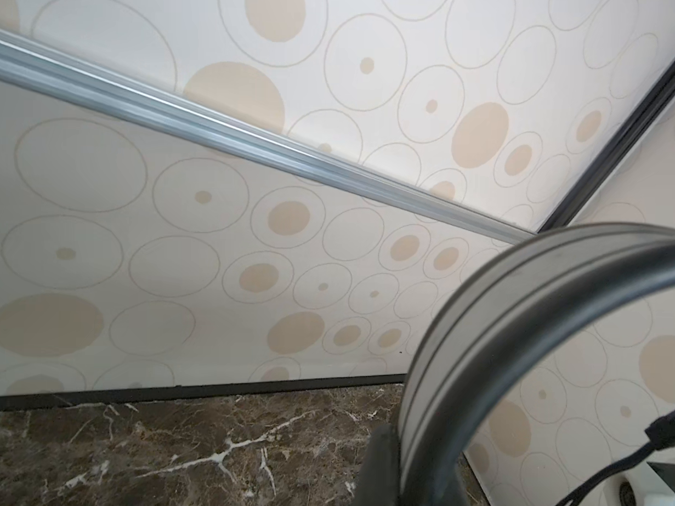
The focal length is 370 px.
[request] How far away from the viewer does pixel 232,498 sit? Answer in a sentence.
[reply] The camera is 56.6 centimeters from pixel 232,498.
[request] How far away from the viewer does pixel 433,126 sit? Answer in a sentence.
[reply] The camera is 50.8 centimeters from pixel 433,126.
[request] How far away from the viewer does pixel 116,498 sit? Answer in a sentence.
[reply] The camera is 52.0 centimeters from pixel 116,498.
